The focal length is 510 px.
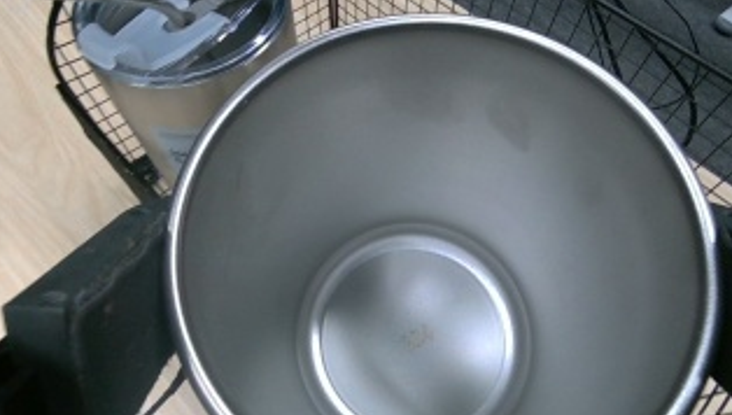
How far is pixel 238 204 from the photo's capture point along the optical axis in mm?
94

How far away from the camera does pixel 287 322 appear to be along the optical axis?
0.110 metres

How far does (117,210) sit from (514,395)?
1.062ft

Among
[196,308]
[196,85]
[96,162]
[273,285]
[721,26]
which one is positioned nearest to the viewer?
[196,308]

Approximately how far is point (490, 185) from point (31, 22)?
48.4 centimetres

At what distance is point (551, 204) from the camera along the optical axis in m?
0.102

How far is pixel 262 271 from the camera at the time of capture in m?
0.102

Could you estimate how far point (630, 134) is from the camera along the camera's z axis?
0.282 feet

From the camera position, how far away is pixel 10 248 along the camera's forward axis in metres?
0.341

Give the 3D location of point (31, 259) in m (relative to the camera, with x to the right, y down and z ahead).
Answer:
(-0.218, 0.034, 0.338)

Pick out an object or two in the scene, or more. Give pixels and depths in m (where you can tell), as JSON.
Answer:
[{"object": "basket", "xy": [635, 31]}, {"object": "cup", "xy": [437, 287], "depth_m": 0.121}]

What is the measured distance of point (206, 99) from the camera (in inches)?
7.76

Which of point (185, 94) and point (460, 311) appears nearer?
point (460, 311)

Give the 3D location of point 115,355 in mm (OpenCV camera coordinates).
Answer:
(-32, 19, 67)

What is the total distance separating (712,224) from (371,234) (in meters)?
0.071

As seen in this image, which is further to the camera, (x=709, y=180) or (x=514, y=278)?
(x=709, y=180)

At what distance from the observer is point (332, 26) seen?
0.426 meters

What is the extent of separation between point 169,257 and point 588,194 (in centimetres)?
7.5
